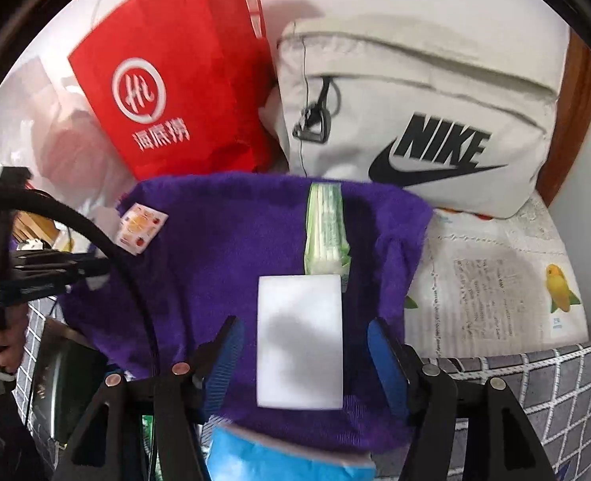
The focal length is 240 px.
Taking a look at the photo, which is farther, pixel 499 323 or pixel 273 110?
pixel 273 110

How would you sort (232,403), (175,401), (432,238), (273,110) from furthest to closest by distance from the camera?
(273,110)
(432,238)
(232,403)
(175,401)

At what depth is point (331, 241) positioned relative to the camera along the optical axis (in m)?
0.155

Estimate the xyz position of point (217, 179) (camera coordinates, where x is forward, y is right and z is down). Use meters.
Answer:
(0.256, -0.086, -0.068)

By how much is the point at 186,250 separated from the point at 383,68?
256 mm

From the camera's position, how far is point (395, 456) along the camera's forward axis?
106mm

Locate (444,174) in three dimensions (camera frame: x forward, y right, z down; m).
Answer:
(0.189, 0.135, -0.063)

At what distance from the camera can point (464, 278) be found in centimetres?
18.2

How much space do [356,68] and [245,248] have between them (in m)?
0.194

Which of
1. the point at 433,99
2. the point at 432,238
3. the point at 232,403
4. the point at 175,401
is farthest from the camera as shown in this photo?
the point at 432,238

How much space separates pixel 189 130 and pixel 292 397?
0.267 m

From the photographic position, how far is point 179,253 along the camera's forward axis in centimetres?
23.6

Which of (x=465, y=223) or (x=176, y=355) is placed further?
(x=465, y=223)

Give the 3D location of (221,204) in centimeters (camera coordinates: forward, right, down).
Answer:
(26.6, -8.4, -4.1)

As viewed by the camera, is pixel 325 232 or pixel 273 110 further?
pixel 273 110

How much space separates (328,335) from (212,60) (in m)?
0.240

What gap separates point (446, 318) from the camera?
165 millimetres

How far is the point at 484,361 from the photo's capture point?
0.406 ft

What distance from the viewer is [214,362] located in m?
0.077

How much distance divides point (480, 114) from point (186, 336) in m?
0.326

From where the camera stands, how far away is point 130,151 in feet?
0.896

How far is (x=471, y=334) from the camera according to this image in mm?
151

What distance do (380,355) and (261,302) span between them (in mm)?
85
